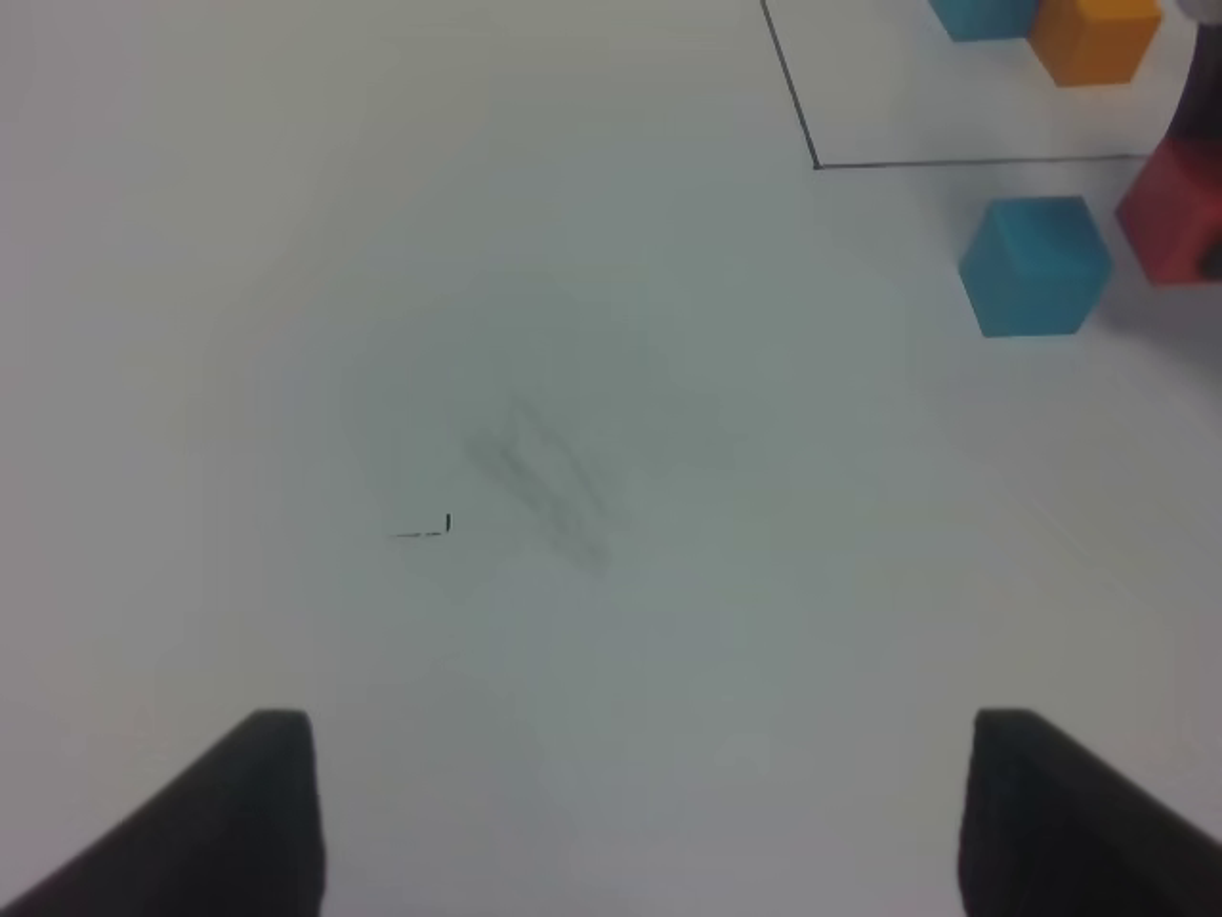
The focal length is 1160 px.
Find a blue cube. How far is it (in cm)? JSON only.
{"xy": [1035, 264], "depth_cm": 43.4}
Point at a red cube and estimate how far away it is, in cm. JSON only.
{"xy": [1177, 211], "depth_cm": 40.2}
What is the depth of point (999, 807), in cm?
10.8
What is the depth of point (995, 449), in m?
0.422
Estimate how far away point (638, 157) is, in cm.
50.3
